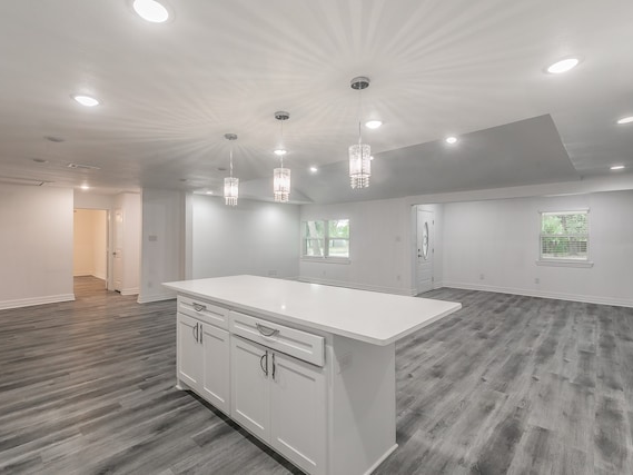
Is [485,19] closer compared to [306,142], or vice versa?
[485,19]

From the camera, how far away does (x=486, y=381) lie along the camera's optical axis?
306 centimetres

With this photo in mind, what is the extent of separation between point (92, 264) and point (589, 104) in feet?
41.6

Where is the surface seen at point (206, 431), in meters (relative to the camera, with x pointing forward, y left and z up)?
(2.24, 0.80, -1.41)

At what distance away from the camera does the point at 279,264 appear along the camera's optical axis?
9.13 meters

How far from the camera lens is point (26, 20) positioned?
4.80 ft

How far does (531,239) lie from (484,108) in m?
5.91

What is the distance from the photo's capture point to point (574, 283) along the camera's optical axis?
6.73 metres

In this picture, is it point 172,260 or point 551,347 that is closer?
point 551,347

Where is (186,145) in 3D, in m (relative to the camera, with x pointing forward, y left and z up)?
(3.52, 1.49, 1.05)

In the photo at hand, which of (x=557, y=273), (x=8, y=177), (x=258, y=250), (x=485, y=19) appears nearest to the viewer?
(x=485, y=19)

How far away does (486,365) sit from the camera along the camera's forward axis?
343 cm

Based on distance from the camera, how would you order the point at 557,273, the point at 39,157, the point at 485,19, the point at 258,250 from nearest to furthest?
the point at 485,19
the point at 39,157
the point at 557,273
the point at 258,250

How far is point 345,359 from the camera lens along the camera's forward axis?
170 centimetres

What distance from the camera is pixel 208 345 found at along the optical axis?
8.19 ft

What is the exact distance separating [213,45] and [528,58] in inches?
72.1

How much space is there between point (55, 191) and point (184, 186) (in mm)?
2732

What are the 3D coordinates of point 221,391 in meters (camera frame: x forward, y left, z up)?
(2.37, 0.73, -1.18)

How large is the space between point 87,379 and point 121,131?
2.45 meters

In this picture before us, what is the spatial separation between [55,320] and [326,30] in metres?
6.05

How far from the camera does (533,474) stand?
1879 mm

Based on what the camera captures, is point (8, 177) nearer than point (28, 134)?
No

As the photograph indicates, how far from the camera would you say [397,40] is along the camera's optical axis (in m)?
1.69
